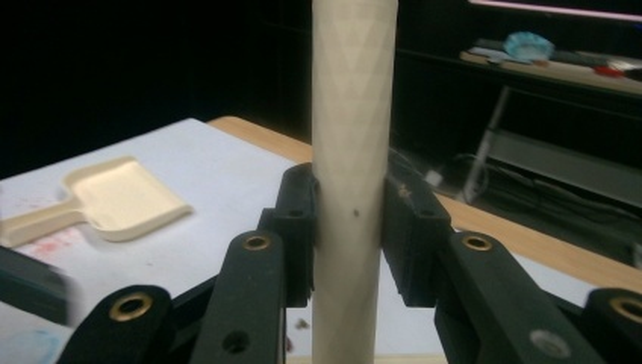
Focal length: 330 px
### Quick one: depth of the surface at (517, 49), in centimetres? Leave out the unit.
111.8

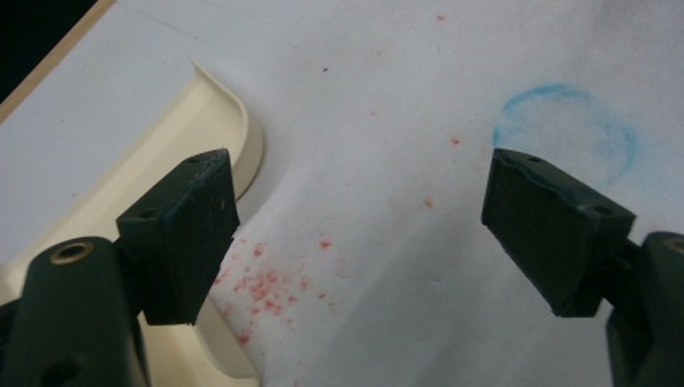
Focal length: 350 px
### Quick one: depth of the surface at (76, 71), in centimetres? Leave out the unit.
30.0

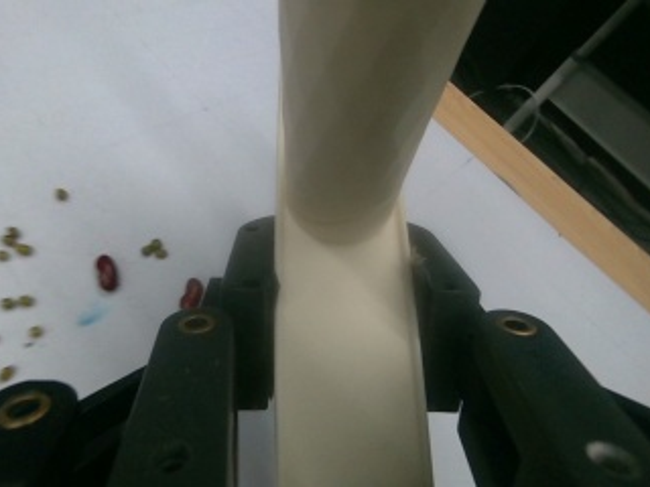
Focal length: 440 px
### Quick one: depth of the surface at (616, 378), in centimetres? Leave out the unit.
26.2

